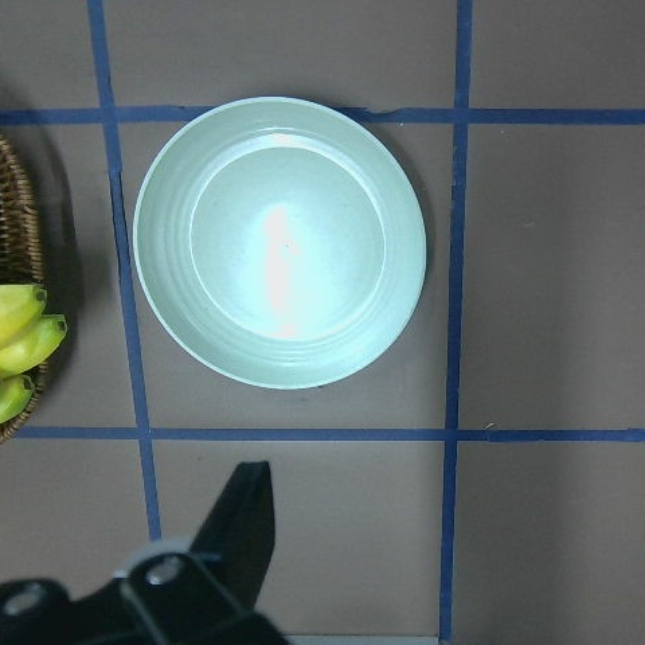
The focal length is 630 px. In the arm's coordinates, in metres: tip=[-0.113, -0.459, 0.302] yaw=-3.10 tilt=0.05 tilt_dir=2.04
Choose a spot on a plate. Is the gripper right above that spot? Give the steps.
Plate: pixel (280, 231)
Spot straight below the gripper: (431, 268)
Gap right in the picture ≈ -0.105 m
Gap up in the picture ≈ 0.029 m
Picture right, in the arm's axes = (cos(yaw), sin(yaw)) = (cos(-3.10), sin(-3.10)) = (-0.999, -0.042)
Picture up, in the arm's axes = (-sin(yaw), cos(yaw)) = (0.042, -0.999)
Move = gap right * picture right + gap up * picture up = -0.105 * (-0.999, -0.042) + 0.029 * (0.042, -0.999) = (0.106, -0.025) m
Goal = tip + move = (-0.113, -0.459) + (0.106, -0.025) = (-0.007, -0.484) m
Distance to move = sqrt(0.106^2 + (-0.025)^2) = 0.109 m
Lined up (within 0.02 m)? 0.109 >= 0.02, so no
